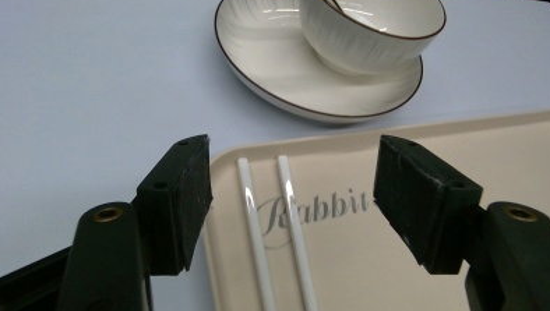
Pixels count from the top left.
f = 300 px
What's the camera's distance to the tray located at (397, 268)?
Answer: Maybe 19.2 cm.
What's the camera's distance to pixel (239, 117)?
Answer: Maybe 23.4 cm.
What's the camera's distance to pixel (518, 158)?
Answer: Maybe 26.8 cm.
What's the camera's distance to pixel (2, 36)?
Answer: Maybe 22.9 cm.
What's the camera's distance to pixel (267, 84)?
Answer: Maybe 25.1 cm.
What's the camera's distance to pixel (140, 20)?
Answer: Maybe 27.2 cm.
